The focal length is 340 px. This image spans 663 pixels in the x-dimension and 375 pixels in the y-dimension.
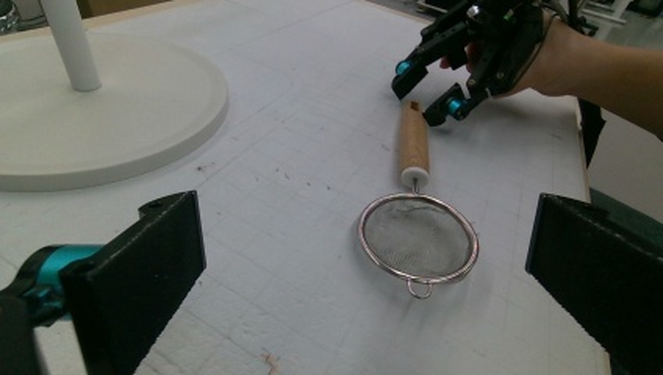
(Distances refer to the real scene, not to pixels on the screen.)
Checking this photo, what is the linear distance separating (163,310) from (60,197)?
0.167m

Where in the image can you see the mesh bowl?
(418,238)

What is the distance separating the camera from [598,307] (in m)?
0.075

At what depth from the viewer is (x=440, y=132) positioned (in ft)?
1.058

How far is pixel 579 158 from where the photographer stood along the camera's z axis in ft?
1.075

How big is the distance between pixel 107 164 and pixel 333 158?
0.151 metres

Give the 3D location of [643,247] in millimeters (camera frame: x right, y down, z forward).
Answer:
(62, 12, 66)

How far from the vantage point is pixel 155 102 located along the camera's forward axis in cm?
26.2

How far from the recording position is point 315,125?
29.4 cm

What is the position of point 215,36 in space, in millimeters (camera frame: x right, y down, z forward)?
(-138, -181, 406)

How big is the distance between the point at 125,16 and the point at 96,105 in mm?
239

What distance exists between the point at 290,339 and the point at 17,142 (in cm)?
20.2

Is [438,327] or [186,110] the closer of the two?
[438,327]

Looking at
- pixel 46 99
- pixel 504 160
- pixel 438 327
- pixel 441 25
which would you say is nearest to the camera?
pixel 438 327

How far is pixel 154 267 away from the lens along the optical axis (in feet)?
0.233

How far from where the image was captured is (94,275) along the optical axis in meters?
0.055

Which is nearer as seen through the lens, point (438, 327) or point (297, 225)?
point (438, 327)

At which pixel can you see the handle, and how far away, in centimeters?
(415, 141), 26.4 centimeters

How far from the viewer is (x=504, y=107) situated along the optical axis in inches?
15.46
